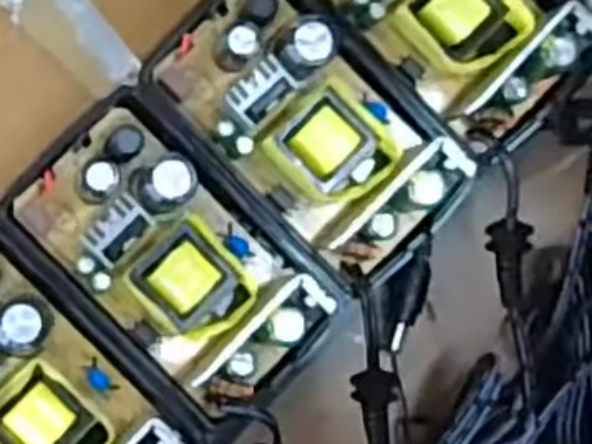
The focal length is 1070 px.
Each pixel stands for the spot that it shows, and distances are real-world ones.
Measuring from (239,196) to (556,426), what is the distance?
122mm

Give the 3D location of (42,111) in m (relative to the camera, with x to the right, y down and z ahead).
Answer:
(-0.067, -0.029, 0.278)

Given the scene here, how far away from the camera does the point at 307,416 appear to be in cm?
33.7

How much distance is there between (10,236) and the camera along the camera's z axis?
26.2 centimetres

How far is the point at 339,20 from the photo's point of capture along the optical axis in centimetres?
28.3

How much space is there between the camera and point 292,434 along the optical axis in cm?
33.8

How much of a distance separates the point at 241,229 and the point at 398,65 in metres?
0.060

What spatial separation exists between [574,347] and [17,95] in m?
0.176

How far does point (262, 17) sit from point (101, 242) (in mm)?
70

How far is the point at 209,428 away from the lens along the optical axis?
27.1 cm

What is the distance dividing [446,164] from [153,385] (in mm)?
92

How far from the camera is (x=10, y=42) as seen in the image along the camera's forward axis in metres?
0.275

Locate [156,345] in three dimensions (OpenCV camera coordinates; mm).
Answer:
(-35, 31, 268)

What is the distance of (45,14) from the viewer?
0.275 meters

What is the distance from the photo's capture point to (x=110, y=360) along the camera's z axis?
27.0 centimetres

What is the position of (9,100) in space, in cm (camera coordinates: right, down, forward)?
(-7.5, -3.2, 27.6)

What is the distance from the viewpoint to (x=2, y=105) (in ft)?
0.904
